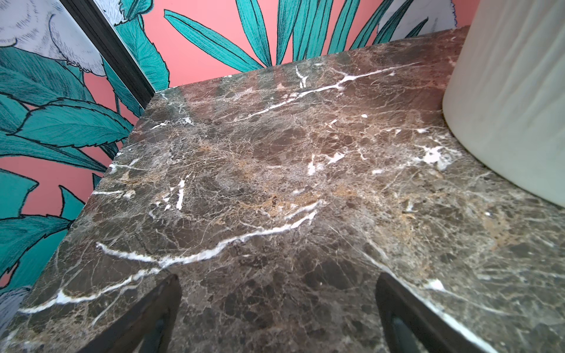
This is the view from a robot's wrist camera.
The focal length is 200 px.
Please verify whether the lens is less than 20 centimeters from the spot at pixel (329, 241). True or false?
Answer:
True.
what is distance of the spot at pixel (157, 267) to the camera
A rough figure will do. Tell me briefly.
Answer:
Roughly 18 centimeters.
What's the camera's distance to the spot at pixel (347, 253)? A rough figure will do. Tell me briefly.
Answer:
16 centimeters from the camera.
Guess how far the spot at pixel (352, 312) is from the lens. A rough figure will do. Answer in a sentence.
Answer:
The depth is 13 centimeters.
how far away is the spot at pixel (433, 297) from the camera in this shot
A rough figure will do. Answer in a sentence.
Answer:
I'd say 13 centimeters.
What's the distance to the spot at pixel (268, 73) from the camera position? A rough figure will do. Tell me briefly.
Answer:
Maybe 36 centimeters.
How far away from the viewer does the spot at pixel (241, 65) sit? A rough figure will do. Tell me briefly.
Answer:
40 centimeters, roughly.
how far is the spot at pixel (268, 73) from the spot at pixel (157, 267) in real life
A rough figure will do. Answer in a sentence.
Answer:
My estimate is 32 centimeters.
